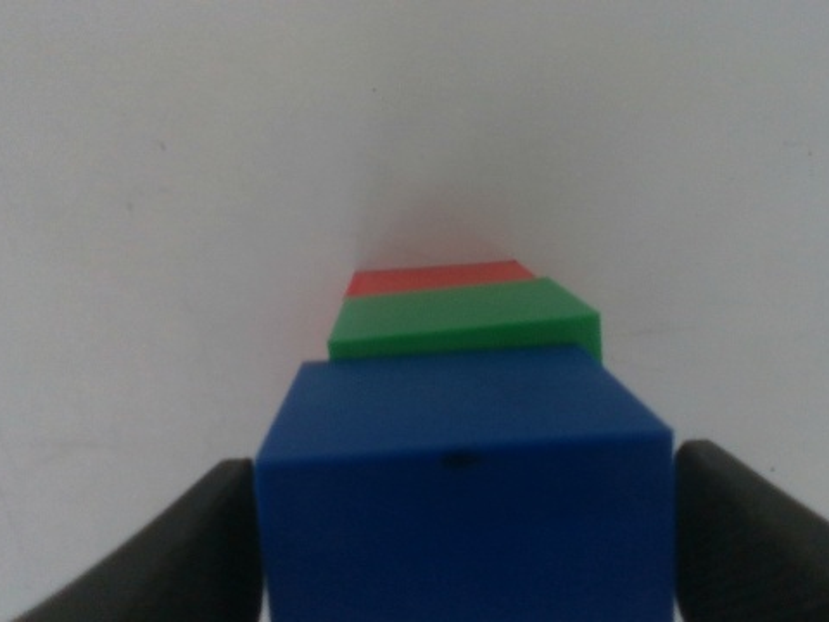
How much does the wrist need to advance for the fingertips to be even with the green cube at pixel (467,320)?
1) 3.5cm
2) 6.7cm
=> 2)
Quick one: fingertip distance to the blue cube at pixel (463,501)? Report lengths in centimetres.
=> 0.6cm.
